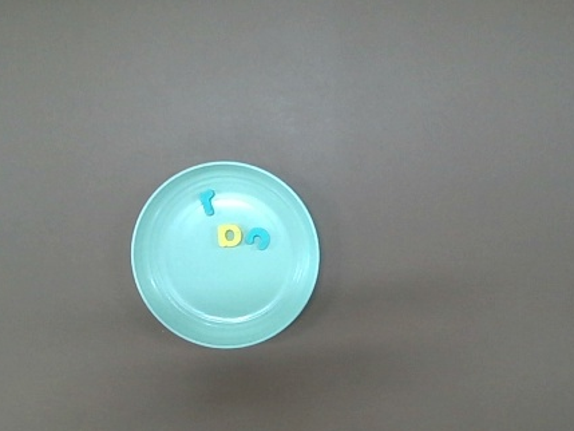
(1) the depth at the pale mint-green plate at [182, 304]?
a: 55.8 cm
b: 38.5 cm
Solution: a
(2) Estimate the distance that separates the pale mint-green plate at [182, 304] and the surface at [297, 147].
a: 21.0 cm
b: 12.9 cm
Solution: a
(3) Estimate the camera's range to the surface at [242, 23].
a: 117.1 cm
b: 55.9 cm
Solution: b
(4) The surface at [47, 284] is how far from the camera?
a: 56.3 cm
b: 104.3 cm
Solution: a
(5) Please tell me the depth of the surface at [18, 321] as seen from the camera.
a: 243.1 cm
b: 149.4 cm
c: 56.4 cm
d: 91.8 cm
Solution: c
